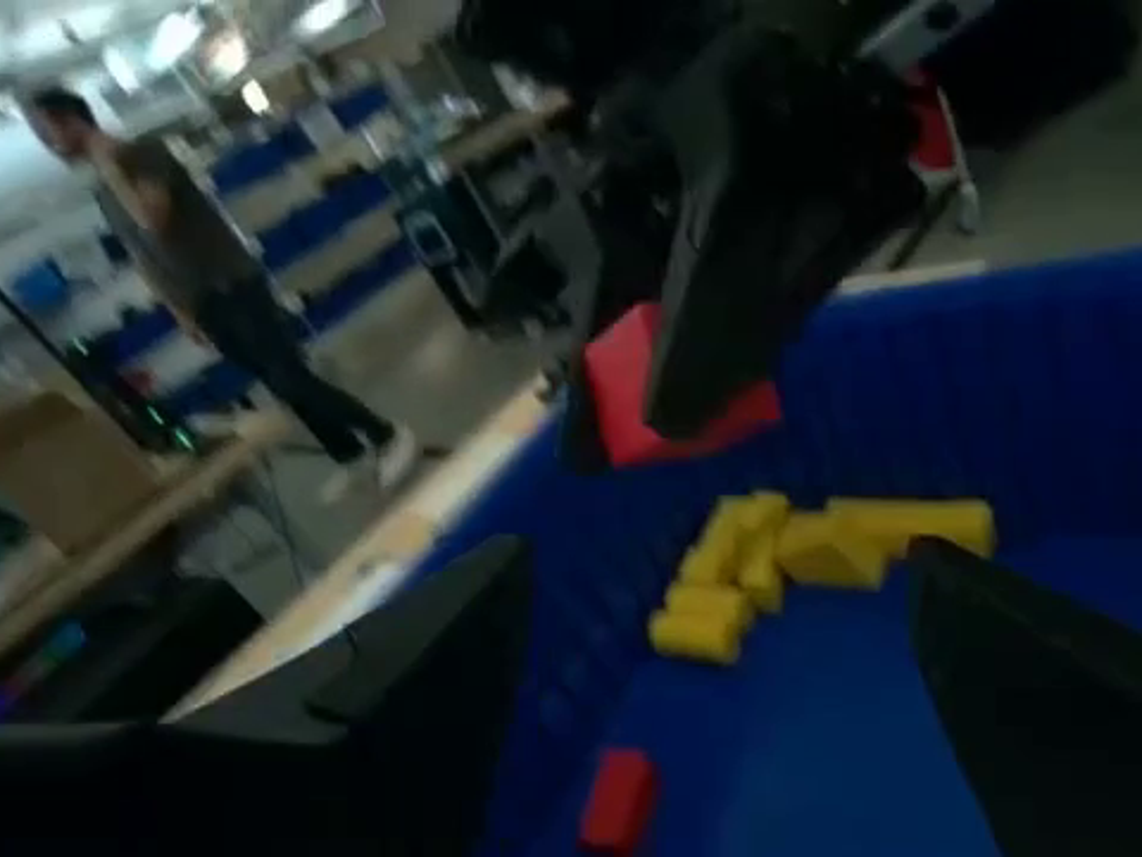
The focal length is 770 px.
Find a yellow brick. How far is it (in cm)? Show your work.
Pixel: (703, 639)
Edge pixels: (651, 631), (738, 642)
Size in pixels = √((738 - 651)² + (642 - 631)²) = 88 px
Actual size ≈ 6.6 cm
Depth = focal length · actual size / size in pixels = 770 · 6.6 / 88 = 57.8 cm
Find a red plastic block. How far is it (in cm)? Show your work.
Pixel: (622, 798)
Edge pixels: (591, 795), (650, 813)
Size in pixels = √((650 - 591)² + (813 - 795)²) = 62 px
Actual size ≈ 3.8 cm
Depth = focal length · actual size / size in pixels = 770 · 3.8 / 62 = 47.2 cm
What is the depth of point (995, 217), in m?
2.681
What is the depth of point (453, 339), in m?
4.616
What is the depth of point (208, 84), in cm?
482.4
